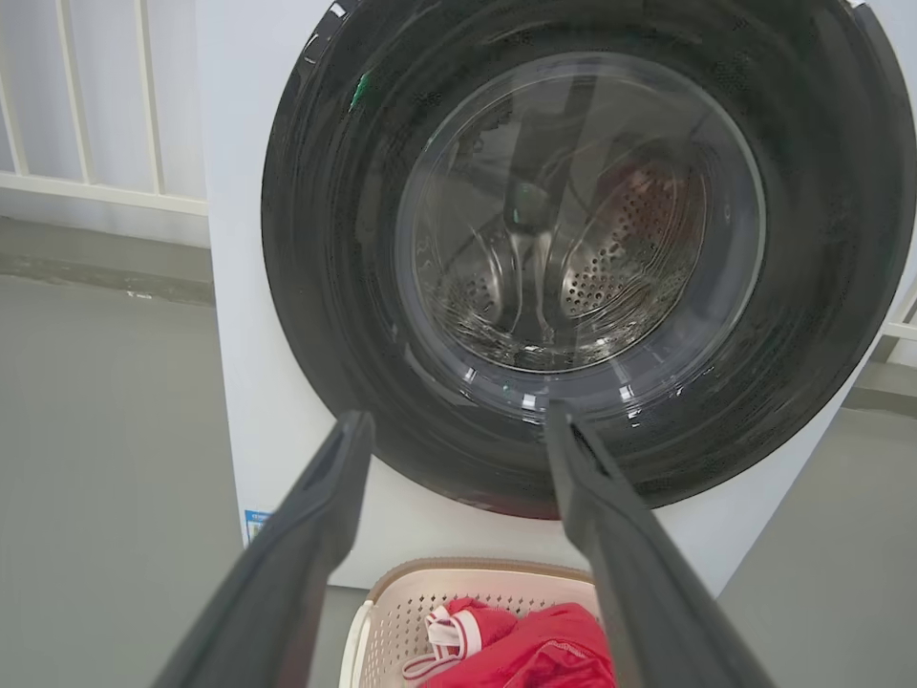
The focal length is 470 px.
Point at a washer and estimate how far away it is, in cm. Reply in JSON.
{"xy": [564, 197], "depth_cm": 36.3}
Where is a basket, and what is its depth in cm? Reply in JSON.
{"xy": [517, 586], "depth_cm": 46.9}
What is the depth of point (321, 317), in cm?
34.9
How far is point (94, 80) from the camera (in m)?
0.904
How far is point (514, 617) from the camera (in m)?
0.461
